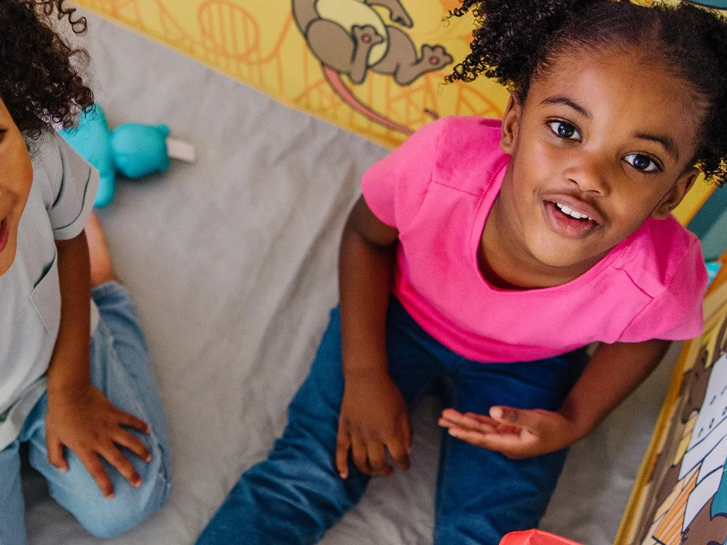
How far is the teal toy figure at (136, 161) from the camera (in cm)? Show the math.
Edges: (94, 203), (195, 152)
True span ≈ 13.7 cm
Span in pixels = √((195 - 94)² + (203 - 152)²) = 113 px
Focal length ≈ 990 px
Depth = focal length · true span / span in pixels = 990 · 13.7 / 113 = 120.0 cm
